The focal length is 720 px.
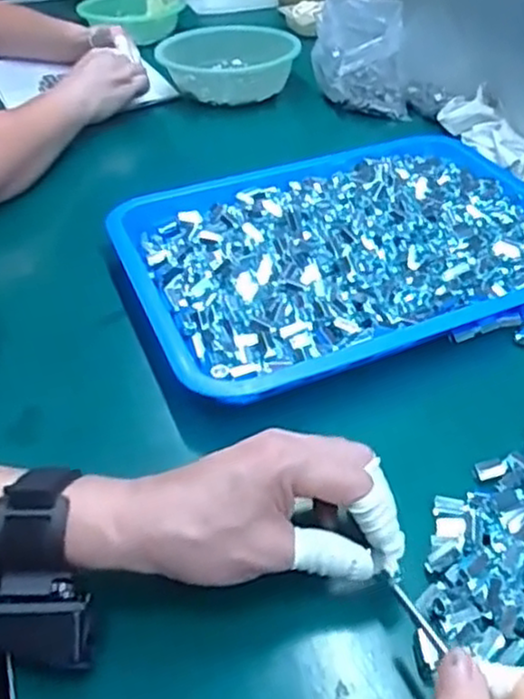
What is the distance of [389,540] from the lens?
385 mm

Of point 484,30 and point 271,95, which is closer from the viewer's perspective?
point 484,30

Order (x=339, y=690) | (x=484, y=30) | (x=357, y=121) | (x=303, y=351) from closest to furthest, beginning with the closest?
(x=339, y=690) < (x=303, y=351) < (x=484, y=30) < (x=357, y=121)

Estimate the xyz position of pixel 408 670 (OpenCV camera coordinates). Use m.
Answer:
(0.076, 0.161, 0.367)

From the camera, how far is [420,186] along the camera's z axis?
0.654 meters

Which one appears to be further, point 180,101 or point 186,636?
point 180,101

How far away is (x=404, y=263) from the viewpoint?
60.6cm

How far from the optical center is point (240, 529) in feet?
1.208

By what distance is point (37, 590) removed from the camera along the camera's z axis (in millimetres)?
387

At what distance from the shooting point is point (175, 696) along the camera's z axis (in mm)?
372

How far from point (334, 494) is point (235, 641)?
91 mm

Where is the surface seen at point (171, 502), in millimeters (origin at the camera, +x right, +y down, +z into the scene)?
(-42, 75, 373)

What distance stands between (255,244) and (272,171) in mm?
146

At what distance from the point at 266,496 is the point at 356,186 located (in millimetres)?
377

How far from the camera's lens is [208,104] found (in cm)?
95.3

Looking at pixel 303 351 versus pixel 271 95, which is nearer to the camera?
pixel 303 351

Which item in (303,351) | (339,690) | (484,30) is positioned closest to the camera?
(339,690)

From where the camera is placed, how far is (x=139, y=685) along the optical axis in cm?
37.6

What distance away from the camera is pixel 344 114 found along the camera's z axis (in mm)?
934

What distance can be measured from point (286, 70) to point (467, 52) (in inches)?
9.36

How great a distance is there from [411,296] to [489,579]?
0.830 feet

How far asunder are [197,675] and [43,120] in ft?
2.094

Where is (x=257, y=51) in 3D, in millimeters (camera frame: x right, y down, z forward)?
(-3, -424, 1008)
